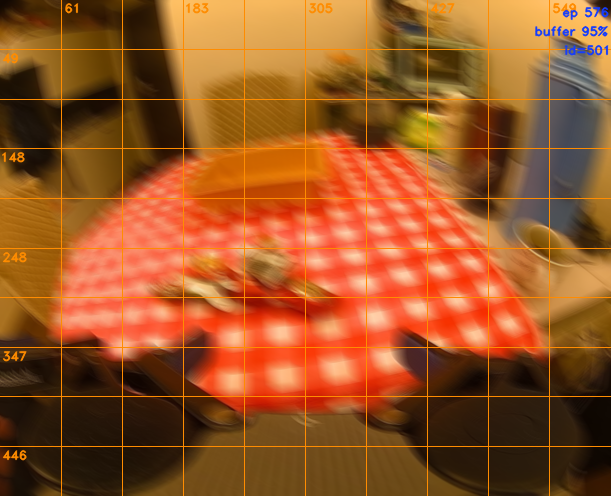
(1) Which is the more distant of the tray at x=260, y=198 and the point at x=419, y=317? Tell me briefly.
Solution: I'd go with the tray at x=260, y=198.
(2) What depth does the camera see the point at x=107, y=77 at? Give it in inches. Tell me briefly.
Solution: Depth: 76.5 inches.
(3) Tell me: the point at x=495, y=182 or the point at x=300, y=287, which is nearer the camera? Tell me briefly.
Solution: the point at x=300, y=287
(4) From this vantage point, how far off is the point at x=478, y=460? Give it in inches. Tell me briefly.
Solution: About 1.5 inches.
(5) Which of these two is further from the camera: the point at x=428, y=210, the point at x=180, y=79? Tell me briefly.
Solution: The point at x=180, y=79 is the farther one.
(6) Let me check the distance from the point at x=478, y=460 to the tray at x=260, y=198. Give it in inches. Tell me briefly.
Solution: The distance is about 19.8 inches.
